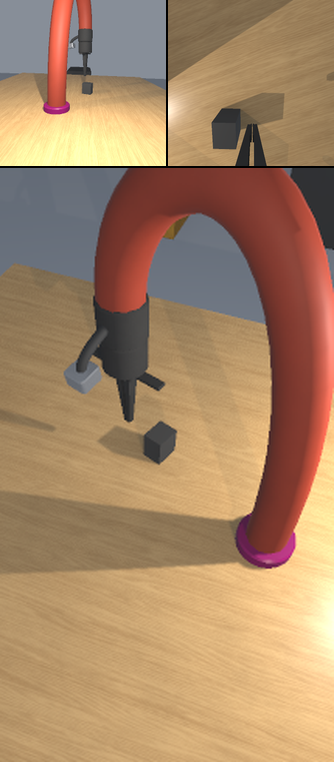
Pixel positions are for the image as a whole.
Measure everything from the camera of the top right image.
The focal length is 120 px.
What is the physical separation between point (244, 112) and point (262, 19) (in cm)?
16.5

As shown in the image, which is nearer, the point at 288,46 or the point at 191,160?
the point at 288,46

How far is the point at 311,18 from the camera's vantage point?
187mm

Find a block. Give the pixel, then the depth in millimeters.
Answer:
(226,129), 174 millimeters

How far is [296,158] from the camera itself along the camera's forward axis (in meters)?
0.237

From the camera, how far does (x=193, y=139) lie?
0.239 metres

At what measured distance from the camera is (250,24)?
19.4cm

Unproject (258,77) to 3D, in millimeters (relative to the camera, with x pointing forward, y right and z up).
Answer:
(210, 14, 10)

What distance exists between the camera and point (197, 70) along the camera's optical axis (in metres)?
0.213

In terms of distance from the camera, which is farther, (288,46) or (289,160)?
(289,160)

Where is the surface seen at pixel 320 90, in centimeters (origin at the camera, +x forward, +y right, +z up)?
(20.9, 12.6, -1.4)

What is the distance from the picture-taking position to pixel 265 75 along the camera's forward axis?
0.208 metres

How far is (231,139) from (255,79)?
103 mm

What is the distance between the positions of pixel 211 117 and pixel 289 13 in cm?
22.8

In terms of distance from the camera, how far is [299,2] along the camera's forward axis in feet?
0.604

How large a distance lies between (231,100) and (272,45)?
0.122m

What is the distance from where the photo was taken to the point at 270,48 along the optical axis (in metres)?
0.199
